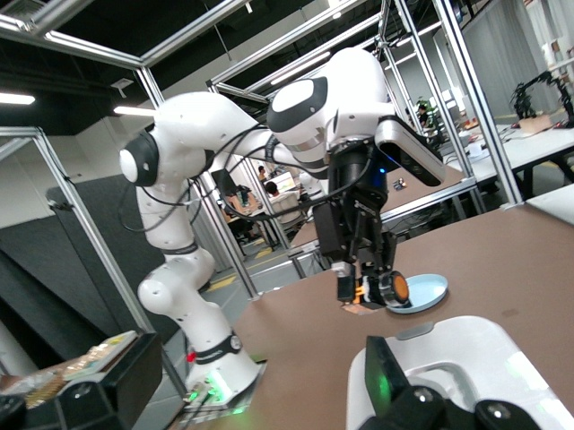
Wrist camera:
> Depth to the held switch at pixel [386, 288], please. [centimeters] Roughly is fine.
47 centimeters
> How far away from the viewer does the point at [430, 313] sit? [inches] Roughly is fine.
35 inches
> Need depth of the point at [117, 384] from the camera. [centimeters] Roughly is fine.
11 centimeters
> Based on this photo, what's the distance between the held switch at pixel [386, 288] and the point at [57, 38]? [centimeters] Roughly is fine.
138 centimeters
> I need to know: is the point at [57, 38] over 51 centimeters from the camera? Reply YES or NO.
YES
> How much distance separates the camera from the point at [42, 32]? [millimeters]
1133 millimeters
